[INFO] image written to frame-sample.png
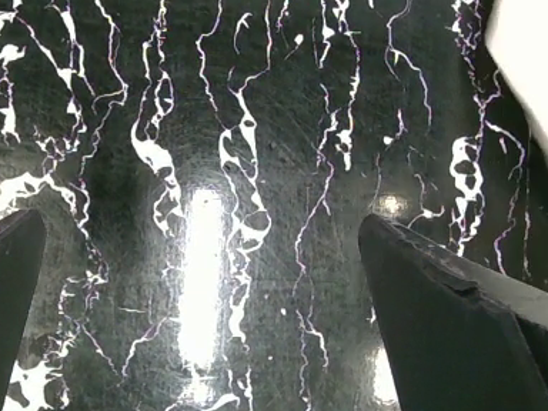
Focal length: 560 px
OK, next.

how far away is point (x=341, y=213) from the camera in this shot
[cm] 37.4cm
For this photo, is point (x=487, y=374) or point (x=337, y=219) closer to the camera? point (x=487, y=374)
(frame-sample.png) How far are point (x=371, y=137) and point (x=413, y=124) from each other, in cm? 3.2cm
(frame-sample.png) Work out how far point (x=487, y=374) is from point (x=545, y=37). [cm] 36.9cm
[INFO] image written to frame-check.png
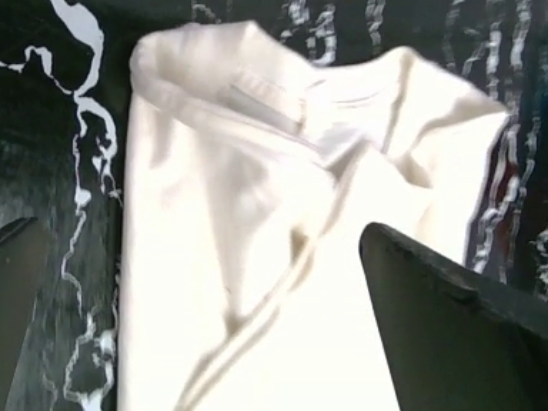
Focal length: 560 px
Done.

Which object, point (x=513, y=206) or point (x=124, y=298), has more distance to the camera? point (x=513, y=206)
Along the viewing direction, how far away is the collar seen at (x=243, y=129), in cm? 23.3cm
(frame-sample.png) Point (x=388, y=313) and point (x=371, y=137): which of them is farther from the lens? point (x=371, y=137)
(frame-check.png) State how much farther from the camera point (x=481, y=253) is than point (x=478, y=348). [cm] 36.0cm
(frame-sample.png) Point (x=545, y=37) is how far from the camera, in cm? 39.8cm
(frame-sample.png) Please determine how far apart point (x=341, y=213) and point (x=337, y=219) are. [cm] 0.5cm
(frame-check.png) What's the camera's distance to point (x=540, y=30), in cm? 44.0cm
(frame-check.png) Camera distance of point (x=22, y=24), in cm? 19.1cm
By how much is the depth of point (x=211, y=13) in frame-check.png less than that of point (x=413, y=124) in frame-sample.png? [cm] 14.4cm
